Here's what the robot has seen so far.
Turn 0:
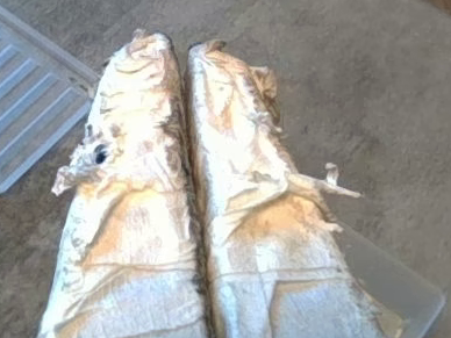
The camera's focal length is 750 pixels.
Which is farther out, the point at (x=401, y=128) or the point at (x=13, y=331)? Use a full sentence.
Between the point at (x=401, y=128) and the point at (x=13, y=331), the greater distance from the camera belongs to the point at (x=401, y=128).
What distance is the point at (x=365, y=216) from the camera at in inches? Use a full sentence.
The range from the camera to the point at (x=365, y=216) is 31.2 inches.
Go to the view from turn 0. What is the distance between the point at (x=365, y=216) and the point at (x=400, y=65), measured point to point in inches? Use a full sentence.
Measured in 3D, the distance from the point at (x=365, y=216) to the point at (x=400, y=65) is 7.9 inches.
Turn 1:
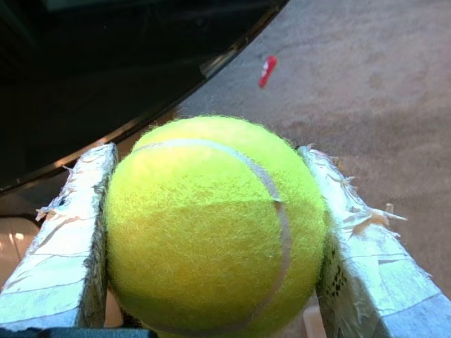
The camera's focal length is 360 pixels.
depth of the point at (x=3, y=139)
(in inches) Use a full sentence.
The point at (x=3, y=139) sits 9.7 inches from the camera.
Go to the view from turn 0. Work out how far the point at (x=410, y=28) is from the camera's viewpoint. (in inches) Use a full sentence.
From where the picture was taken, the point at (x=410, y=28) is about 36.1 inches away.
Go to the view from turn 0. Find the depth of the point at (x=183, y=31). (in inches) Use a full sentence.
From the lens, the point at (x=183, y=31) is about 33.8 inches away.
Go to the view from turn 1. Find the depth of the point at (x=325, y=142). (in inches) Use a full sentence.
The z-distance from the camera to the point at (x=325, y=142) is 27.9 inches.
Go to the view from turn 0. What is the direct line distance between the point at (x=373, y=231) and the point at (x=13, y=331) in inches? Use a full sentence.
The 3D distance between the point at (x=373, y=231) and the point at (x=13, y=331) comes to 14.6 inches.
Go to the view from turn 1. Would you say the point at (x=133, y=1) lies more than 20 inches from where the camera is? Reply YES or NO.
NO.
